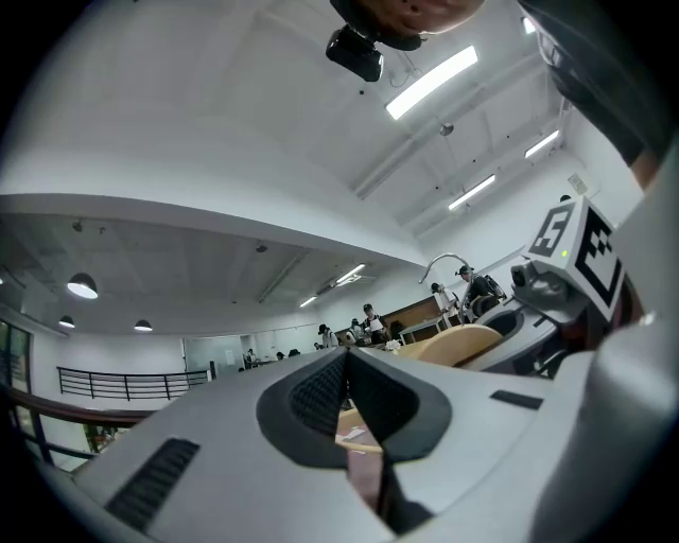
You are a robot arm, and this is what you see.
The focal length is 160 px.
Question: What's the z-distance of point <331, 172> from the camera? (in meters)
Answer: 2.38 m

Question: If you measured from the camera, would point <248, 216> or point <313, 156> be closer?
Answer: point <248, 216>

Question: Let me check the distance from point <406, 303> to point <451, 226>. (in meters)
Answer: 2.51 m

